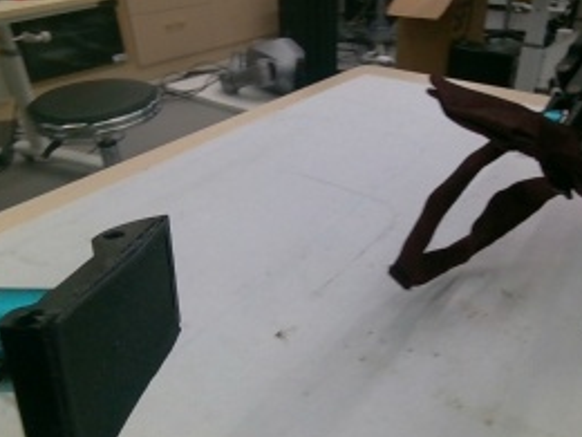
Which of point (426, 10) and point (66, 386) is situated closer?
point (66, 386)

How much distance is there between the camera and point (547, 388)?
239 millimetres

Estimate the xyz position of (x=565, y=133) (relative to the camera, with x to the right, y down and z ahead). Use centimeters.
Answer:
(13.4, -4.2, 22.5)

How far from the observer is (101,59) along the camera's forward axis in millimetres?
2757

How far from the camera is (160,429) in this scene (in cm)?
23.8

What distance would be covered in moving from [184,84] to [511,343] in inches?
110.77

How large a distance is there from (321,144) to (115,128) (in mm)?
832

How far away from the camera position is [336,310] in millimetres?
299

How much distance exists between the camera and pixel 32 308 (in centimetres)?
6.6

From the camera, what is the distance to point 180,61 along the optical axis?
120.13 inches

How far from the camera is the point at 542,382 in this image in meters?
0.242

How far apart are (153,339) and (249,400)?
17.7 centimetres

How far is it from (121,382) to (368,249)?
0.285 meters

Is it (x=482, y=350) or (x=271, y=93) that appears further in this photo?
(x=271, y=93)

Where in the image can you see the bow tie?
(500,171)

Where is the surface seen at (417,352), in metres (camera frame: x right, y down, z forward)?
(0.071, 0.075, 0.266)

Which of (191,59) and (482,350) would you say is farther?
(191,59)

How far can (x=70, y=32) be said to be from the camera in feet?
8.461
